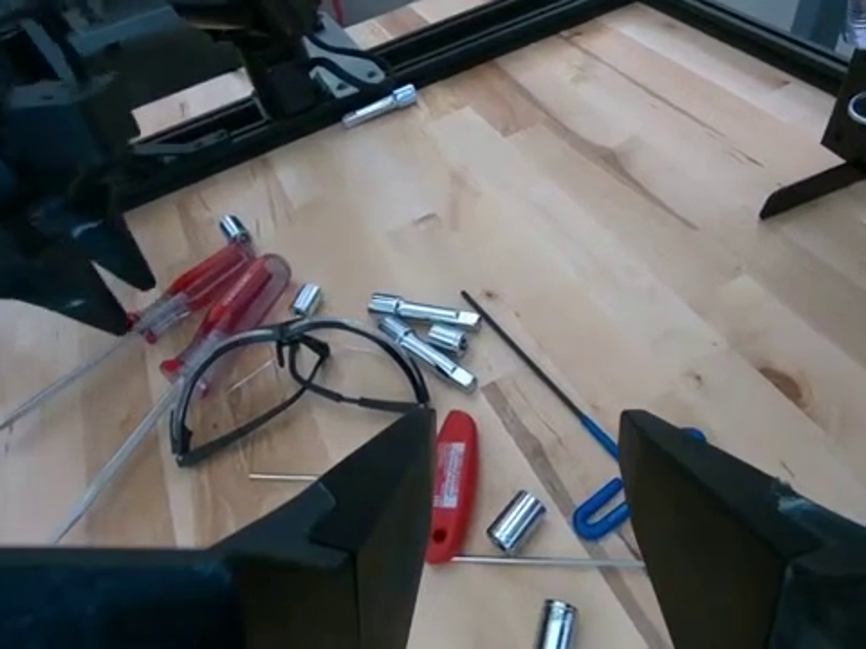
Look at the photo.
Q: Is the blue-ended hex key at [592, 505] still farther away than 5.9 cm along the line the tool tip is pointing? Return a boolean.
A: True
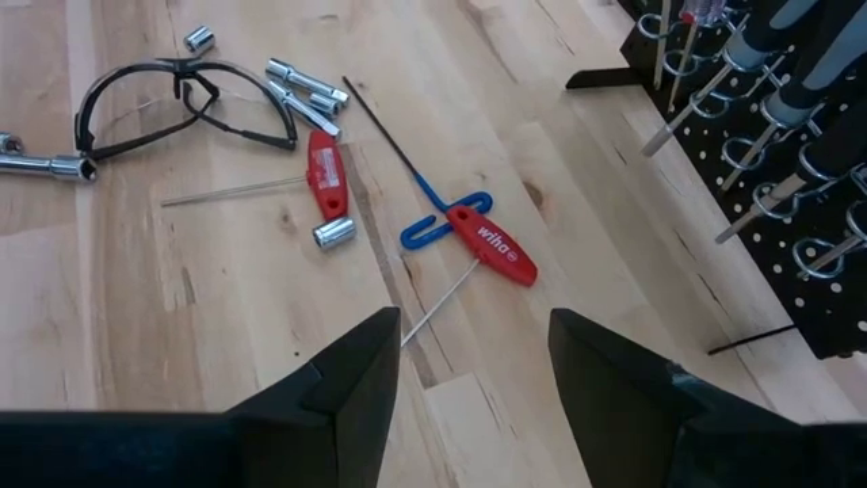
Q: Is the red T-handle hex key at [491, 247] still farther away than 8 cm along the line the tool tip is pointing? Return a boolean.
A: True
